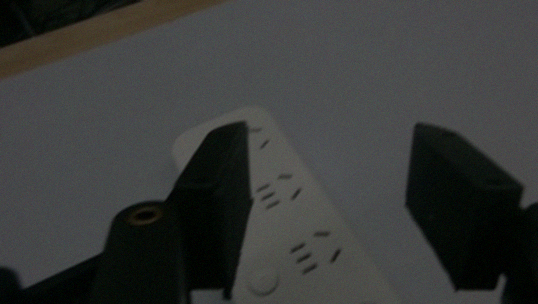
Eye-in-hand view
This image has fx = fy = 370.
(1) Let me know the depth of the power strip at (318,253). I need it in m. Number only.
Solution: 0.180
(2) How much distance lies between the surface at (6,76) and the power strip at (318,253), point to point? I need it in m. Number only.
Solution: 0.381
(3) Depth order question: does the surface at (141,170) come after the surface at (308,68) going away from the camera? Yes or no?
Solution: no
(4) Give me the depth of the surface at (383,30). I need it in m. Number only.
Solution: 0.347
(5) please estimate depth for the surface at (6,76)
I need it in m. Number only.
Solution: 0.398
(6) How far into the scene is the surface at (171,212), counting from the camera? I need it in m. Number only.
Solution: 0.078
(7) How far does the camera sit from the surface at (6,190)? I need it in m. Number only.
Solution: 0.277
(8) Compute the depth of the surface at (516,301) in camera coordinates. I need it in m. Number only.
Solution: 0.070
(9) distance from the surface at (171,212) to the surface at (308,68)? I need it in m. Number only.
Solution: 0.267
